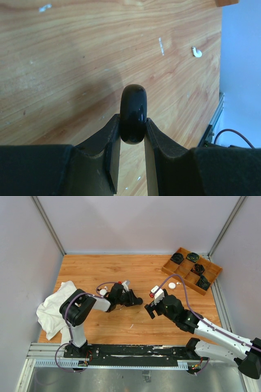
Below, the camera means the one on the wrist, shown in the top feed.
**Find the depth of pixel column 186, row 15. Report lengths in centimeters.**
27.7 centimeters

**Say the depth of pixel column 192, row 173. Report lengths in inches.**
1.4 inches

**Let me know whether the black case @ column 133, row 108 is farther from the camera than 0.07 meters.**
yep

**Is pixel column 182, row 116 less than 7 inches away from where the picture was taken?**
nope

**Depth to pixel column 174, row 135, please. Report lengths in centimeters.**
30.2 centimeters

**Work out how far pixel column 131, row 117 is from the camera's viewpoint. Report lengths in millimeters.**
110 millimeters

